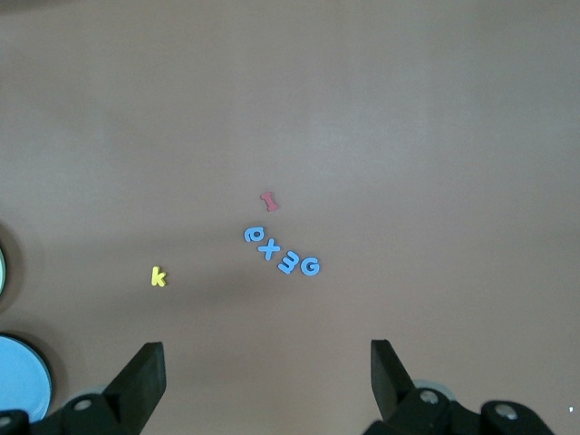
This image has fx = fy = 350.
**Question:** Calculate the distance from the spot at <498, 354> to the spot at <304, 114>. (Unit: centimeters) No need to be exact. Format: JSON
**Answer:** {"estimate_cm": 55}

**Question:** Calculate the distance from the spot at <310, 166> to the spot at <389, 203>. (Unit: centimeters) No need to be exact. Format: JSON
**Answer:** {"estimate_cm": 15}

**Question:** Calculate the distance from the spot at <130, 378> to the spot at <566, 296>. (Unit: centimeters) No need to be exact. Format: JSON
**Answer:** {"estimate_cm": 74}

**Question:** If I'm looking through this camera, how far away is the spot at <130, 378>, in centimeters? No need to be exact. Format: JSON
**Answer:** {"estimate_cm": 12}

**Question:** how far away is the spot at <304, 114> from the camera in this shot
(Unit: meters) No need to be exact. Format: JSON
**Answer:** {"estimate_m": 0.59}

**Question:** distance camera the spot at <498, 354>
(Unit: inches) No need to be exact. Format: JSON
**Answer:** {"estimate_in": 25}

